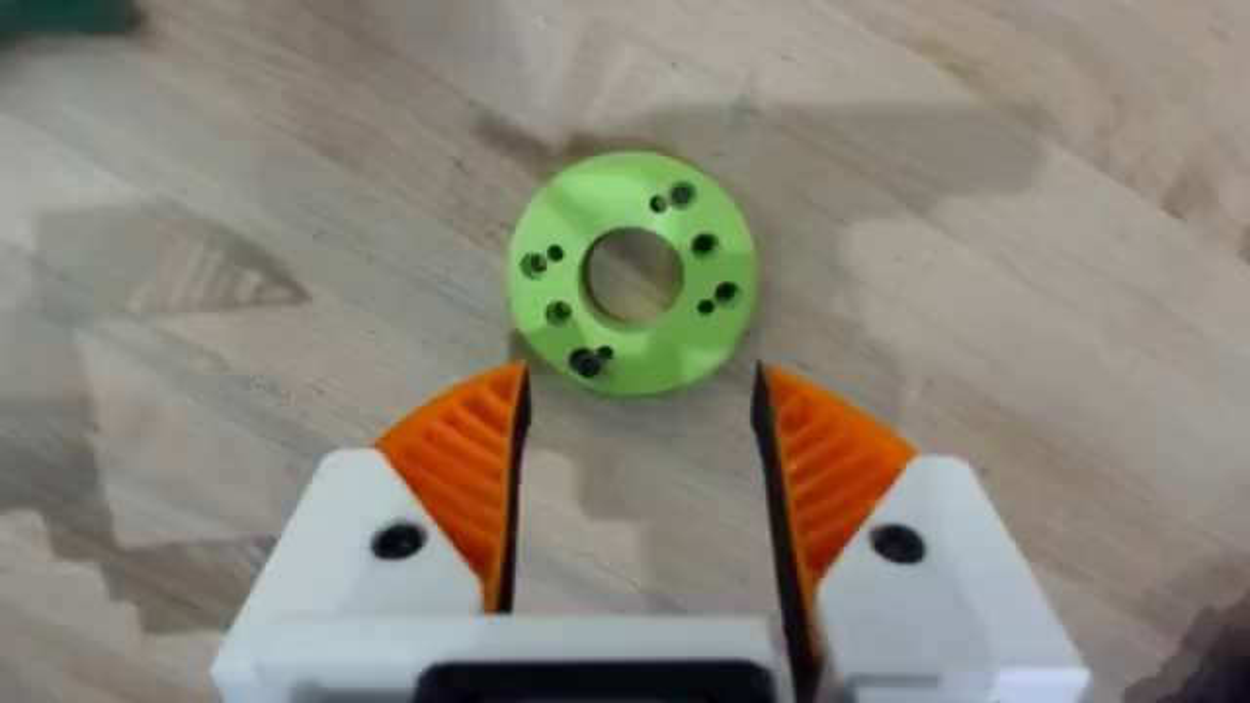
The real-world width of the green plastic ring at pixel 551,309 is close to 9cm.
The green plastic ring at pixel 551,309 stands 2cm high.
